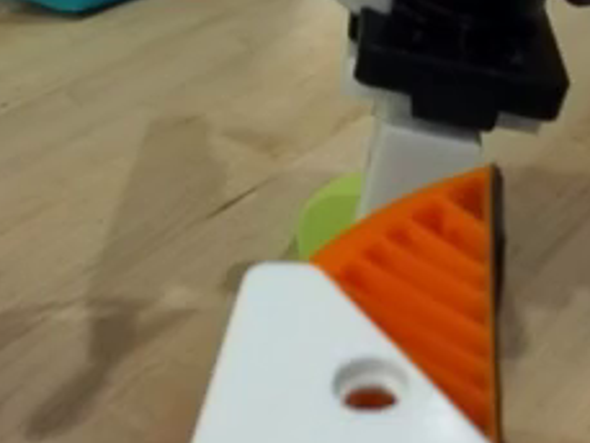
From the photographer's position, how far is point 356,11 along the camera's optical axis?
0.292 metres

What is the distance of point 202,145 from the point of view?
484 millimetres

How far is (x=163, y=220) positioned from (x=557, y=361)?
18.7cm

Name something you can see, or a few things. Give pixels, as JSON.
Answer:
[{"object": "vegetable", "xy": [328, 222]}]

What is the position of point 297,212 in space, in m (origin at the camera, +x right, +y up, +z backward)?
(0.002, 0.004, -0.443)

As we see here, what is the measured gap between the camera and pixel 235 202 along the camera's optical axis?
44.9 centimetres

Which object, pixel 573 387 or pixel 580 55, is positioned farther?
pixel 580 55

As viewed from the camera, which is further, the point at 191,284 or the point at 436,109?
the point at 191,284

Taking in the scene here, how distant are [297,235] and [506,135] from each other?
13.4 cm

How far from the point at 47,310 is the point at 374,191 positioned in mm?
164

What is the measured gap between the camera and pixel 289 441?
0.104 meters

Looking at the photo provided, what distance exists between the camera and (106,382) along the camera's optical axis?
37.4 centimetres

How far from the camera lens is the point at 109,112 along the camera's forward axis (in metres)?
0.508

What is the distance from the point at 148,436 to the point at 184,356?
3.7 centimetres

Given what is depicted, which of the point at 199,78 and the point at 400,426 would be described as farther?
the point at 199,78

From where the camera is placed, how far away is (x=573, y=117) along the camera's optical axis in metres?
0.489

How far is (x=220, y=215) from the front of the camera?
44.4 cm

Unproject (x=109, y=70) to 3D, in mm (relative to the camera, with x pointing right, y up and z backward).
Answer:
(-98, 83, -539)
